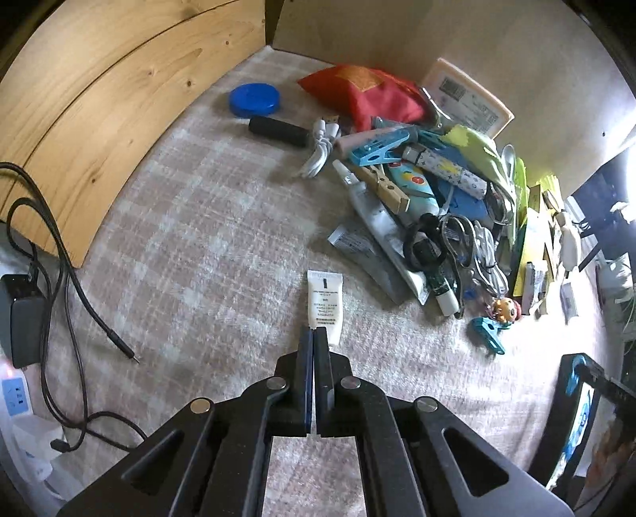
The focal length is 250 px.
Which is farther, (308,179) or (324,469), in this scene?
(308,179)

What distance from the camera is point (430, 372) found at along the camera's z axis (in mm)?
128

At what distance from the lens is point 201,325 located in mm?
113

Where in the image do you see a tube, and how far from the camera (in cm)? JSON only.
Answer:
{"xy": [324, 304], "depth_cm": 13.1}

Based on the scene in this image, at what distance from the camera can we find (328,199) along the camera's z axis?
0.490ft

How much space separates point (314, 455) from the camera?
102mm

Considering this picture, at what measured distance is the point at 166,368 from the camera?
0.102m

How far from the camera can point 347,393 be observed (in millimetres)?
71

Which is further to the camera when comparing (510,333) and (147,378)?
(510,333)

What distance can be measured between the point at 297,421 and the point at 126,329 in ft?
0.347

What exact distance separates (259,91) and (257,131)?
0.054m

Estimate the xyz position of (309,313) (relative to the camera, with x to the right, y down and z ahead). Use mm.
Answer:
(-2, 23, 128)

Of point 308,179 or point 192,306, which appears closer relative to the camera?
point 192,306

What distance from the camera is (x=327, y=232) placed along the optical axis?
143 millimetres

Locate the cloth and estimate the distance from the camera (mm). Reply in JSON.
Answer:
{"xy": [198, 259], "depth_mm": 122}

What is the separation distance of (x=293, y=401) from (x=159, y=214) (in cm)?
12.6

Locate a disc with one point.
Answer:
[254,100]

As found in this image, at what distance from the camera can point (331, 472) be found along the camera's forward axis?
3.92 inches

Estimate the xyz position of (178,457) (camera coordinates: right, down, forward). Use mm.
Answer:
(-35, 48, 41)
